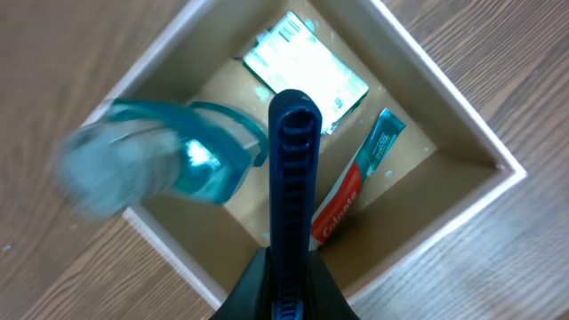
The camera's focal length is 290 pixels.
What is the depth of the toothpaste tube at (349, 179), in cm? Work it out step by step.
Real size ~ 2.0 cm
Edge pixels: (341, 174), (361, 187)
Apparent size = sqrt((361 - 341)**2 + (187 - 174)**2) = 24 px
Depth = focal length * real size / apparent size = 290 * 2.0 / 24 = 24.2 cm
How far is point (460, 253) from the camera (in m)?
0.267
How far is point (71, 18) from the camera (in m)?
0.263
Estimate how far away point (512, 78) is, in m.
0.236
